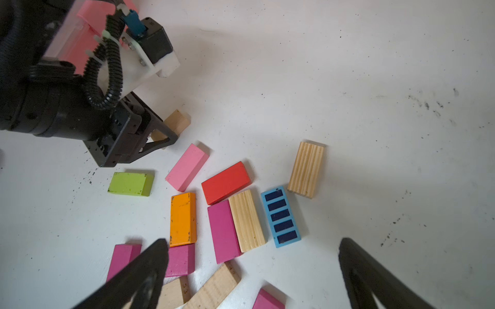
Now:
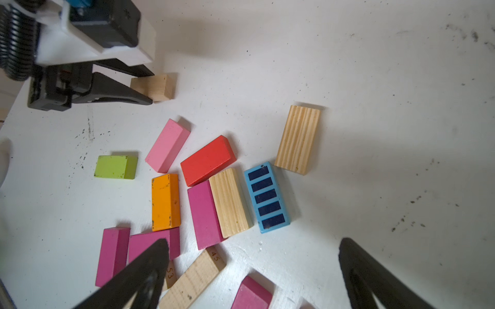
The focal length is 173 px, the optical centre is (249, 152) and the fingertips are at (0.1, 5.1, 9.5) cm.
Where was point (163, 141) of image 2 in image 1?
[185, 163]
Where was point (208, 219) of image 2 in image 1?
[227, 235]
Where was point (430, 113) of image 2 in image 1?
[402, 156]
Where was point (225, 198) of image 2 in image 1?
[243, 216]
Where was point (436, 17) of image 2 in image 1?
[401, 89]
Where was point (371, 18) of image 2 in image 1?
[358, 83]
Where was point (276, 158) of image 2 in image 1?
[289, 183]
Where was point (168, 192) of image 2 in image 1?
[188, 209]
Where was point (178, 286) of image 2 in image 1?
[195, 301]
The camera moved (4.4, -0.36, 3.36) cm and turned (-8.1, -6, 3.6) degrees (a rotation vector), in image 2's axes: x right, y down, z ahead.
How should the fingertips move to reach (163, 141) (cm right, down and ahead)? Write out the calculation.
Match in image 1: (185, 163)
Lens distortion: small
With the camera's turn undone = (185, 163) rotated by (8.1, 6, -3.6) degrees = (205, 142)
Parallax in x = 205 − 163 = 42 px
Pixels from centre = 205 − 249 = -44 px
Depth = (focal length × move right − pixels from centre × move ahead) ÷ parallax = (173 × 4.4 − (-44) × 3.36) ÷ 42 = (761.2 − (-147.84)) ÷ 42 = 909.04 ÷ 42 = 21.6 cm
Right of the camera ≈ -10.8 cm
Down from the camera ≈ -1.2 cm
From the fingertips = (right, down, depth) − fingertips = (-10.8, -1.2, 21.6) − (0.1, 5.1, 9.5) = (-10.9, -6.3, 12.1) cm
Would closing now pinch that exact spot? no
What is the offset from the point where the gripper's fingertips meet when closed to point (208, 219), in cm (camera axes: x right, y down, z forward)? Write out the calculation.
Match in image 1: (227, 235)
Lens distortion: small
With the camera's turn undone = (227, 235) rotated by (8.1, 6, -3.6) degrees = (250, 207)
Parallax in x = 250 − 208 = 42 px
Pixels from centre = 250 − 249 = 1 px
Depth = (focal length × move right − pixels from centre × move ahead) ÷ parallax = (173 × 4.4 − 1 × 3.36) ÷ 42 = (761.2 − 3.36) ÷ 42 = 757.84 ÷ 42 = 18.0 cm
Right of the camera ≈ -4.3 cm
Down from the camera ≈ 6.5 cm
From the fingertips = (right, down, depth) − fingertips = (-4.3, 6.5, 18.0) − (0.1, 5.1, 9.5) = (-4.4, 1.4, 8.5) cm
Would closing now pinch that exact spot? no
